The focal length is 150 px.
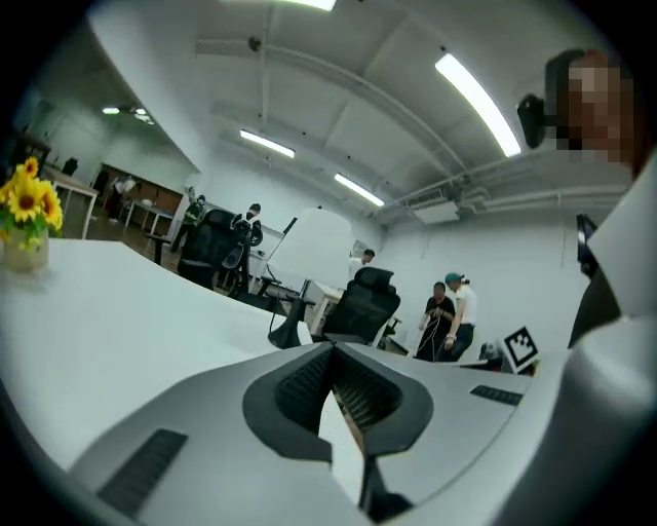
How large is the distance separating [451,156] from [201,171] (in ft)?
17.93

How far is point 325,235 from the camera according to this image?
0.34 m

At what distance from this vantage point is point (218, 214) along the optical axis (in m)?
1.12

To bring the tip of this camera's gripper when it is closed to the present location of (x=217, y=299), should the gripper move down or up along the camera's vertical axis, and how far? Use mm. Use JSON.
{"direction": "down", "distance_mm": 60}

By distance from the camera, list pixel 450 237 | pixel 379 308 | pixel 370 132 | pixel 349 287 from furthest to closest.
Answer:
pixel 450 237, pixel 370 132, pixel 349 287, pixel 379 308

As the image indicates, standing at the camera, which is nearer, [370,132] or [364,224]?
[370,132]

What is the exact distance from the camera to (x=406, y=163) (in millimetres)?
2418

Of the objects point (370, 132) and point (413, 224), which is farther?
point (413, 224)

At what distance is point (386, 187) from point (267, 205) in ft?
9.62

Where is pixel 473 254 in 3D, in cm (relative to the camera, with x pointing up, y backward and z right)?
(18.3, -213.9, 249.2)

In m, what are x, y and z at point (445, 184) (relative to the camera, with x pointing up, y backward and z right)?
(1.435, -2.223, 2.041)

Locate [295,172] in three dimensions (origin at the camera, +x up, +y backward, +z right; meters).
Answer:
(2.317, -3.498, -0.882)

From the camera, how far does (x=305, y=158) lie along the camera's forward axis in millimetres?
3084

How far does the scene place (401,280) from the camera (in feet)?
11.31

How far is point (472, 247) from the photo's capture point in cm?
218.3

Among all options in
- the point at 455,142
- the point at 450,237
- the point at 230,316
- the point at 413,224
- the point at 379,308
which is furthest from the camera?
the point at 413,224

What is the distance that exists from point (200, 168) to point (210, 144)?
69.3 cm

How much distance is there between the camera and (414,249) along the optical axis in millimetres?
3445

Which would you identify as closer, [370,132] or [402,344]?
[370,132]

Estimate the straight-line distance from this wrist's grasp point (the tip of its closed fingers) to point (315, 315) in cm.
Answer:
164.9

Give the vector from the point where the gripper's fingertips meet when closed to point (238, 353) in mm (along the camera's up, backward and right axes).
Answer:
(-129, -155, -195)

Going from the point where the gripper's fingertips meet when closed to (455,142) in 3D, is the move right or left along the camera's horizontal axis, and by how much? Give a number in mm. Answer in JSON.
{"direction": "right", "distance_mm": 1844}

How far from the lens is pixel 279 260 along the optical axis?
0.32 m

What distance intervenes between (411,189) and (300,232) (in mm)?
3575

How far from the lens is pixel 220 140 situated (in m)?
2.92

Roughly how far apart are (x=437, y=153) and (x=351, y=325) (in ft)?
9.22

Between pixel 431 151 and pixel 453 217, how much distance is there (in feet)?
4.08
